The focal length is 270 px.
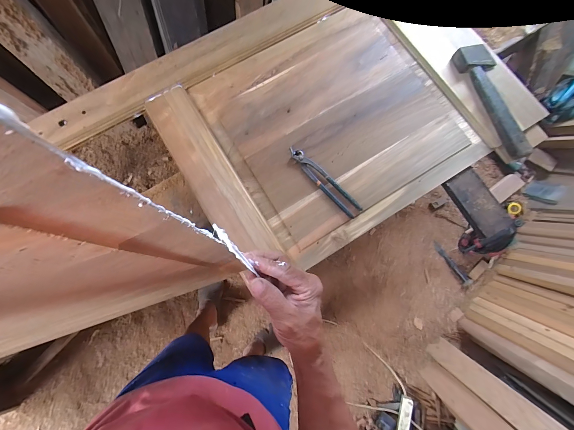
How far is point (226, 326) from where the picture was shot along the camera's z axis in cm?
127.3

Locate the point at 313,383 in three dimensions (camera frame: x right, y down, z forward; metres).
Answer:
(0.033, 0.211, 0.341)

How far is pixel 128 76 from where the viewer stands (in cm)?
74.6

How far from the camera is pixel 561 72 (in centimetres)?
115.5

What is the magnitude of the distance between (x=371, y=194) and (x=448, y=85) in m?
0.38

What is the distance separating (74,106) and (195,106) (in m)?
0.32

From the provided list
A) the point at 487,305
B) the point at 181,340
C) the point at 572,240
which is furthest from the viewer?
the point at 487,305

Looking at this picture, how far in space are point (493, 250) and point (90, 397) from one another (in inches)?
73.47

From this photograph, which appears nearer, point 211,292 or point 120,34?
point 120,34

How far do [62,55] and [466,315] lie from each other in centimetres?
182.7

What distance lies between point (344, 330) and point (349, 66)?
3.422ft

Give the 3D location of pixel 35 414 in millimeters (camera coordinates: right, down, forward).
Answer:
(-1074, 854, 1166)

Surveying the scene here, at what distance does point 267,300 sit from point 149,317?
118.5cm

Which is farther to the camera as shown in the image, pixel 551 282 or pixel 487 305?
pixel 487 305

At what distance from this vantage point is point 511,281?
1177 millimetres

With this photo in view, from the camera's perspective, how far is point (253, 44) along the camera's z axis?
764mm

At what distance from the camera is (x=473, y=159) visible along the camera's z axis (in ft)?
2.24

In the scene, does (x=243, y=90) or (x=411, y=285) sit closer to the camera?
(x=243, y=90)

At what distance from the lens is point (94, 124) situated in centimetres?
71.7

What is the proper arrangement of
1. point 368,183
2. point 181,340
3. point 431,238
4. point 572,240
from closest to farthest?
1. point 368,183
2. point 181,340
3. point 572,240
4. point 431,238

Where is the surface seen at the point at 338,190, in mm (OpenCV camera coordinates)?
(125, -61, 671)

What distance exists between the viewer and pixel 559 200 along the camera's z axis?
1123 mm

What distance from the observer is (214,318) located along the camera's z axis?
1.19 meters
